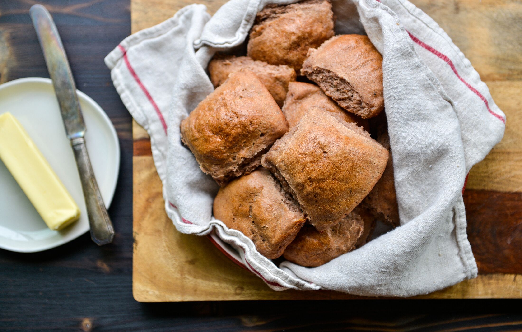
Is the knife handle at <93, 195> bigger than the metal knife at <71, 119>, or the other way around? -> the metal knife
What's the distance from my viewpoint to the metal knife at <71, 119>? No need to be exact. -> 13 inches
